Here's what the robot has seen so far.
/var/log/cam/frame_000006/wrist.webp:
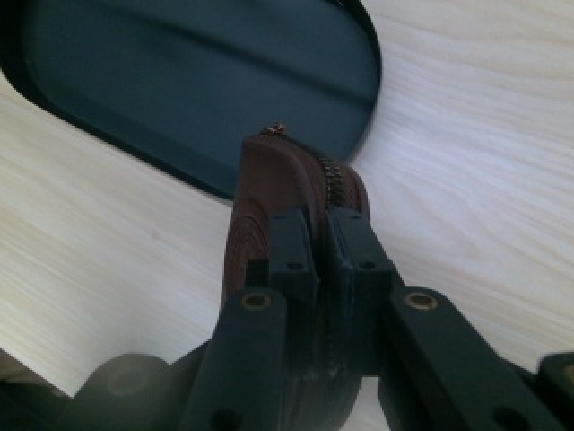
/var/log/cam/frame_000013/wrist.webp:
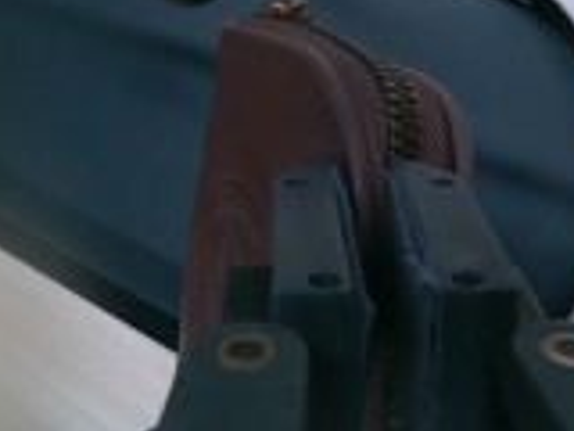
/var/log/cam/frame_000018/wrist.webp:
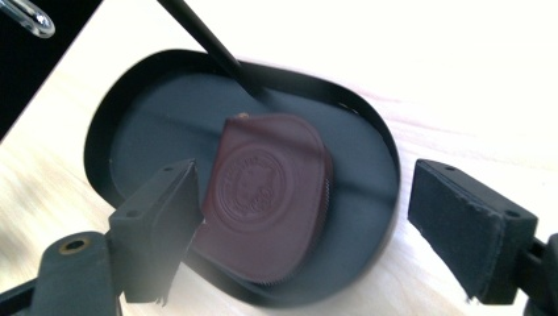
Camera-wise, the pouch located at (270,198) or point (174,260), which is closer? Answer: point (174,260)
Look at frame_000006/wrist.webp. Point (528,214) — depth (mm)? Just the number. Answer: 237
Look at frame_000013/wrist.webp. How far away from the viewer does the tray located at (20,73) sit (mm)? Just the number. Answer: 323
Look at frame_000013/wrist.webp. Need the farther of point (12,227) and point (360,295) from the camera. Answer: point (12,227)
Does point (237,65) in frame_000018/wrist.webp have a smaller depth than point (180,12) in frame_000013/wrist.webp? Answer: Yes
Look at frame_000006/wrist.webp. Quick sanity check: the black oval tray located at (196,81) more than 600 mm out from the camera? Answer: No
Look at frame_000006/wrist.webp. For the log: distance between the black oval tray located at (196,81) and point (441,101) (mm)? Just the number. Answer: 166
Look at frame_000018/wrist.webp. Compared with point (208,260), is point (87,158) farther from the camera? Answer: Yes
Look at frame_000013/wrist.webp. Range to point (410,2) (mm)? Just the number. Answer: 259
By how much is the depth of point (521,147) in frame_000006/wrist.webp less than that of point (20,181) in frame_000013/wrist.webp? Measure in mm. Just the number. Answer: 82
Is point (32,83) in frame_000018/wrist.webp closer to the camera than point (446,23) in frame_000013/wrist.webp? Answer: No
